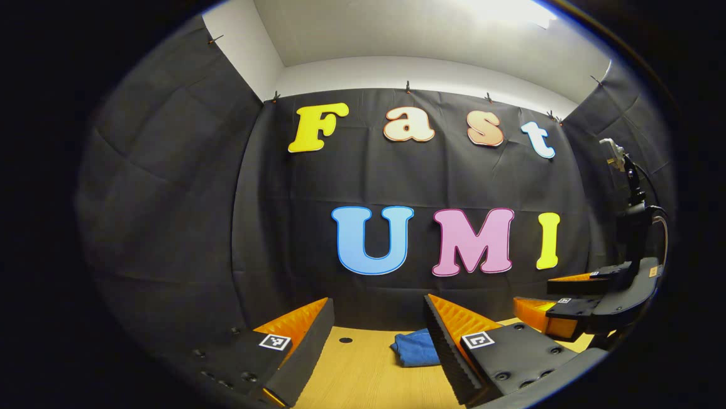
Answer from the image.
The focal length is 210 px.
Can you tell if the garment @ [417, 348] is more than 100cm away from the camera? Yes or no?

no

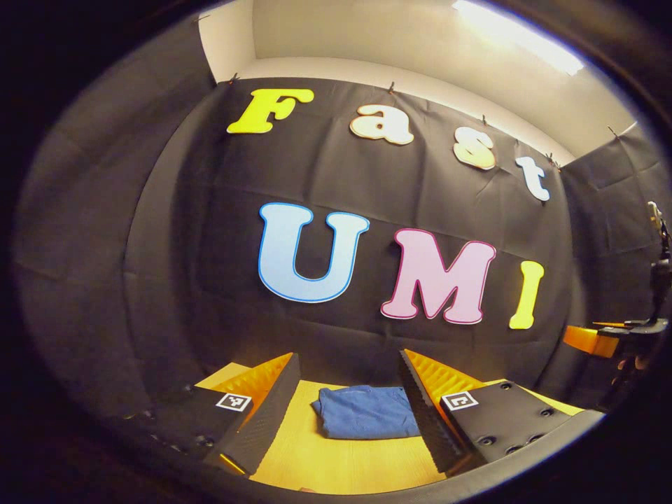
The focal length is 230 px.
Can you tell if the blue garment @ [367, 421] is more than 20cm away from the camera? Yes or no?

yes

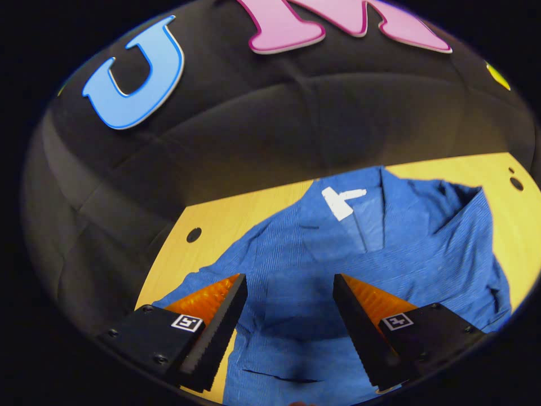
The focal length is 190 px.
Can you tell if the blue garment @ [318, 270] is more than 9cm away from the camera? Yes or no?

yes

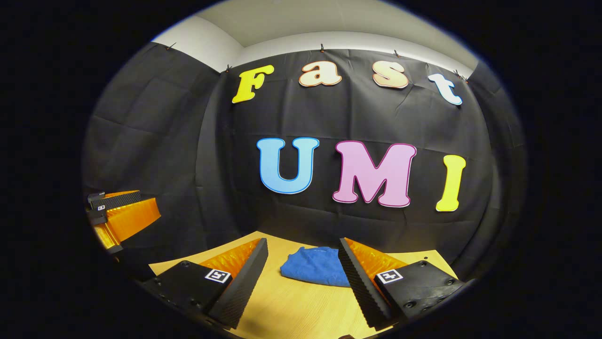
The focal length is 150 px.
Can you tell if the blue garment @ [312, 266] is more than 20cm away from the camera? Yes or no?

yes

